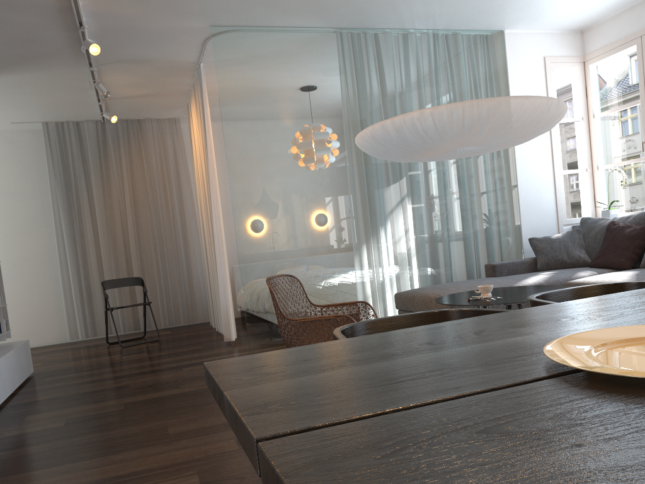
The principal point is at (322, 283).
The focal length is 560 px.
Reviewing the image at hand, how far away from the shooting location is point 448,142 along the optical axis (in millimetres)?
3609

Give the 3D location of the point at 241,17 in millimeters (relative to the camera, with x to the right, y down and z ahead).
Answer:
(-652, -2148, 4490)

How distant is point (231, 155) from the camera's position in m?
4.67

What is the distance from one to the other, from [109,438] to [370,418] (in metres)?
2.66

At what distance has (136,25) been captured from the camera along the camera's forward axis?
4.42 metres

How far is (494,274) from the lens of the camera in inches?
201

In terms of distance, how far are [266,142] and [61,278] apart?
3.75 meters

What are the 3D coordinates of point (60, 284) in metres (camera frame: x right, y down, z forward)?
(-3.43, 0.01, 7.30)

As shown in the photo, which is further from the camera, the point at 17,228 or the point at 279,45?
the point at 17,228

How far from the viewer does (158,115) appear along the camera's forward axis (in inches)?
281

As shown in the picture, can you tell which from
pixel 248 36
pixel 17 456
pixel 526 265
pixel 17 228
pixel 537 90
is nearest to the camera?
pixel 17 456

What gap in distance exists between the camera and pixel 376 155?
408 centimetres

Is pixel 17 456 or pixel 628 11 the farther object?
pixel 628 11

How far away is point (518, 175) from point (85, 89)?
4.54 metres

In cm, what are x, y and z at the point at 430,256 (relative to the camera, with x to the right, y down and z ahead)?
(102, -26, 528)

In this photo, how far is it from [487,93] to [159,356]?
4086mm

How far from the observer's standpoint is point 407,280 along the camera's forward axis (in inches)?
205

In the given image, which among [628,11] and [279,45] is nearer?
[279,45]

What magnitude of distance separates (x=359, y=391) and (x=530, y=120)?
3.19 metres

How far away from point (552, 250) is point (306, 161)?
7.82 feet

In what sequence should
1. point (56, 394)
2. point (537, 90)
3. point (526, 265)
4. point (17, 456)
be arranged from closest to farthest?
point (17, 456)
point (56, 394)
point (526, 265)
point (537, 90)

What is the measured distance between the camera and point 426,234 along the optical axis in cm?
526

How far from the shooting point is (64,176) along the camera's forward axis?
22.8 ft
